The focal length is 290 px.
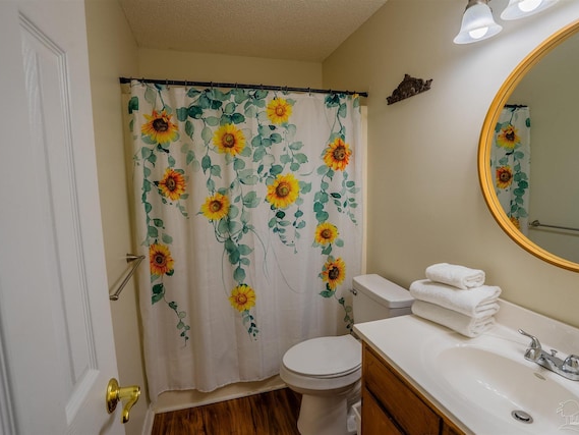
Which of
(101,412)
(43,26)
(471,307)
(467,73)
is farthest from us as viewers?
(467,73)

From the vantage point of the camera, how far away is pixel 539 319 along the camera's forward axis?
100 centimetres

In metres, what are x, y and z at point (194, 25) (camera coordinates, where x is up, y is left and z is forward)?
(1.27, 0.63, 1.91)

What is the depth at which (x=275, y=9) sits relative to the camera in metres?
1.74

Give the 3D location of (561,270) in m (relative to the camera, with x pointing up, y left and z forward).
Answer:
(-0.17, -0.89, 0.95)

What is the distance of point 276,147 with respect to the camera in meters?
1.78

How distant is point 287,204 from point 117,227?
94 cm

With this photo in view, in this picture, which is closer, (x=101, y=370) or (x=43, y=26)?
(x=43, y=26)

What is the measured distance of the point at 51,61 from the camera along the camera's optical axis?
20.2 inches

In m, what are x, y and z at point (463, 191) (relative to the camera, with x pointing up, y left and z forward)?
(0.12, -0.77, 1.27)

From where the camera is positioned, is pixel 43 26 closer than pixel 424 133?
Yes

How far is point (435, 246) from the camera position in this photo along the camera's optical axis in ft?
4.74

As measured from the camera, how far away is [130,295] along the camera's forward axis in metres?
1.54

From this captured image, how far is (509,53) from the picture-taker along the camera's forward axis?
3.48 feet

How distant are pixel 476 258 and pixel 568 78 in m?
0.70

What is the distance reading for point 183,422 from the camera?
5.77 ft

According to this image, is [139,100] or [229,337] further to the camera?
[229,337]

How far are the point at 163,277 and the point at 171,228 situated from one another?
0.98 feet

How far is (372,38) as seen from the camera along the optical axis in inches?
71.7

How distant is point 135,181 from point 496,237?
5.70 ft

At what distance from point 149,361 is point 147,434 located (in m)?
0.39

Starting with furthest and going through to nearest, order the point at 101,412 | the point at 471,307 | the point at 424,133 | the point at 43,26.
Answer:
the point at 424,133 → the point at 471,307 → the point at 101,412 → the point at 43,26

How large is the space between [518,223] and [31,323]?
139cm
